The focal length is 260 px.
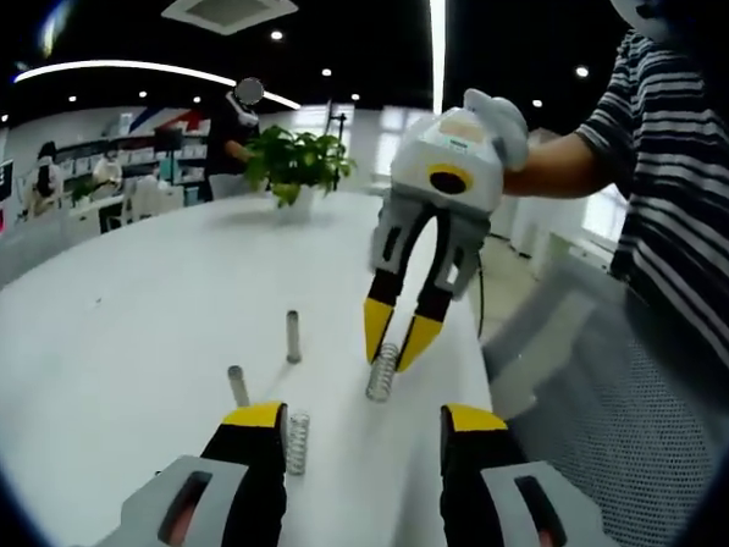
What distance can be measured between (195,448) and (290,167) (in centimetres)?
78.0

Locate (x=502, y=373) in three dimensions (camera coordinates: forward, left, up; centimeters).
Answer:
(28.1, -17.7, -12.6)

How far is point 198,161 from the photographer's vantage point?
3.840 m

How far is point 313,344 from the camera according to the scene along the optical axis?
283mm

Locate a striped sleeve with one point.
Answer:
(609,120)

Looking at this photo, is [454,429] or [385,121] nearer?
[454,429]

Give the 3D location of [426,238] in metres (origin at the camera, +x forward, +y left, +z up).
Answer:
(0.837, -0.206, 0.117)

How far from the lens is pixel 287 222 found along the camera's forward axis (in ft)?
2.678

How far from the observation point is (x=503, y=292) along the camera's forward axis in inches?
96.75

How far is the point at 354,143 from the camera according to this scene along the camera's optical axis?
434.3 centimetres

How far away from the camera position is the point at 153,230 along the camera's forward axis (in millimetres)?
662

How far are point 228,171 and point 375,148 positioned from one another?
367.0 cm

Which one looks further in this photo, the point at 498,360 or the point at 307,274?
the point at 307,274

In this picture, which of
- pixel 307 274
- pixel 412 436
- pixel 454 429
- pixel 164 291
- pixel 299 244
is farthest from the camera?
pixel 299 244

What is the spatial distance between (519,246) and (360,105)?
378.9 cm

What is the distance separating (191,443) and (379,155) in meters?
4.825

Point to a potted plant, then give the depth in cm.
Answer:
(298,166), 75.1 cm

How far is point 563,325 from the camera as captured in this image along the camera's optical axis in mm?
223

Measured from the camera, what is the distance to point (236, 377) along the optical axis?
0.498 feet
